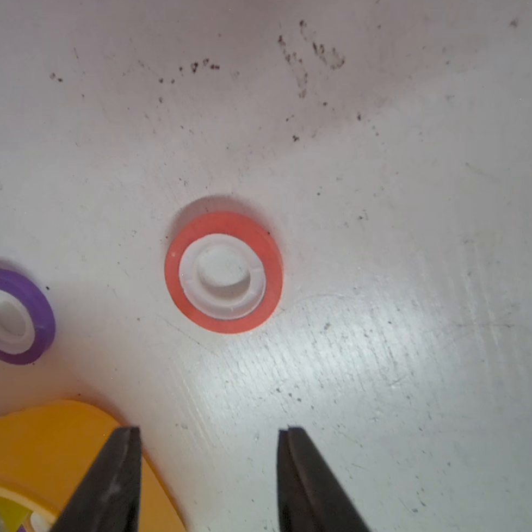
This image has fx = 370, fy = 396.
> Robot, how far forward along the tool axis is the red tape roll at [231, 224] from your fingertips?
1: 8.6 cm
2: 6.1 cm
1: 8.6 cm
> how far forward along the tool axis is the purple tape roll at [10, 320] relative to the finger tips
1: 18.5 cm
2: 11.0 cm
2: 11.0 cm
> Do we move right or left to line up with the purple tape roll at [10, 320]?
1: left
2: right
1: left
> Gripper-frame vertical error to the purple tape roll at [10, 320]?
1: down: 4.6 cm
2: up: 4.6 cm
1: down: 4.6 cm
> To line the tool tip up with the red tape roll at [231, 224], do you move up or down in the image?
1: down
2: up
2: up
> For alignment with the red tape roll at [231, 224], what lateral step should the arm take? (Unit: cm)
right: 0.4 cm
